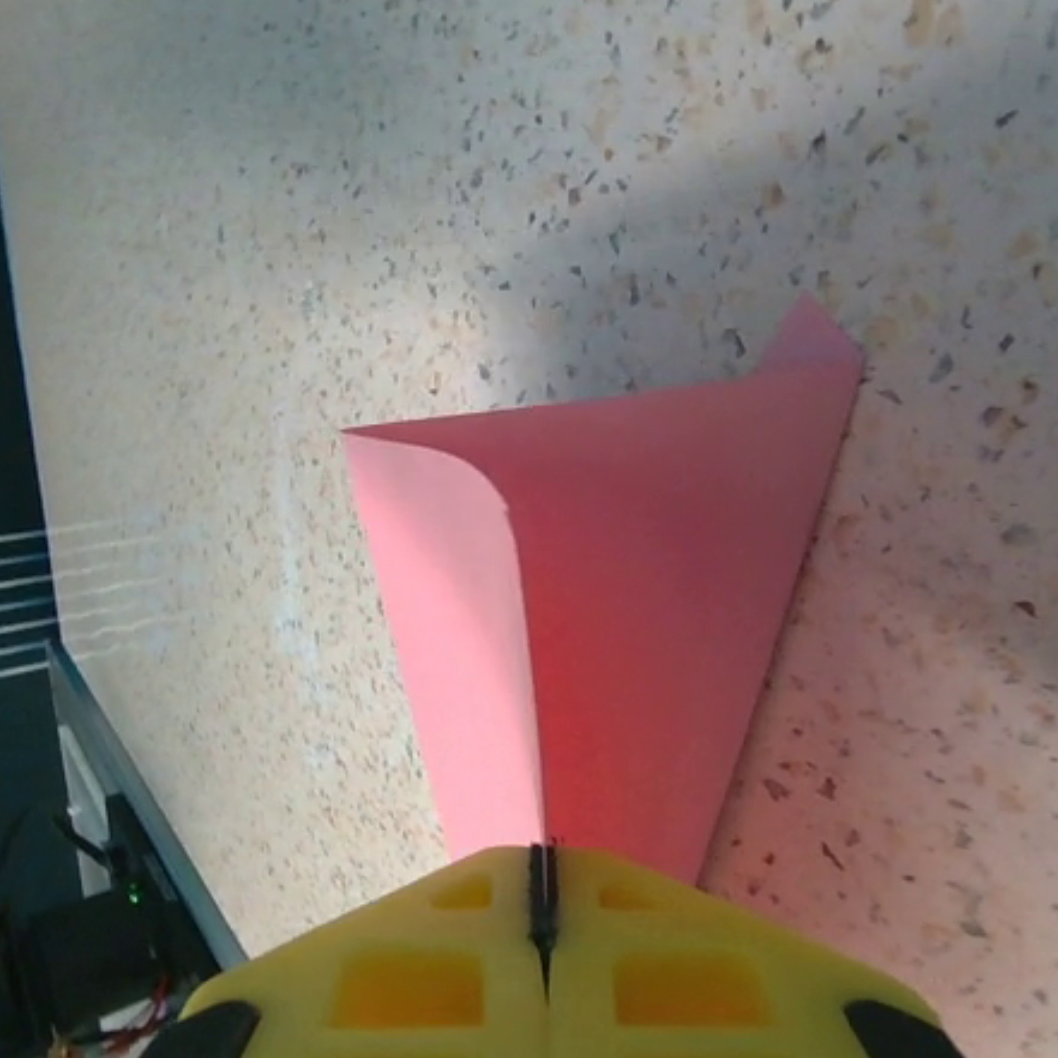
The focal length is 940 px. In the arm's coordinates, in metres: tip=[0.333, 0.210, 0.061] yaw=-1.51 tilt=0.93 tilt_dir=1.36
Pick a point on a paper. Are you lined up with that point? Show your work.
Paper: at (653, 564)
Spot straight below the gripper: (867, 747)
Gap right in the picture ≈ -0.011 m
Gap up in the picture ≈ 0.028 m
Picture right, in the arm's axes = (cos(yaw), sin(yaw)) = (cos(-1.51), sin(-1.51)) = (0.061, -0.998)
Picture up, in the arm's axes = (-sin(yaw), cos(yaw)) = (0.998, 0.061)
Move = gap right × picture right + gap up × picture up = -0.011 × (0.061, -0.998) + 0.028 × (0.998, 0.061) = (0.027, 0.013) m
Target = tip + move = (0.333, 0.210) + (0.027, 0.013) = (0.360, 0.223) m
Distance to move = √(0.027² + 0.013²) = 0.030 m
Lined up (within 0.02 m)? 0.030 ≥ 0.02, so no
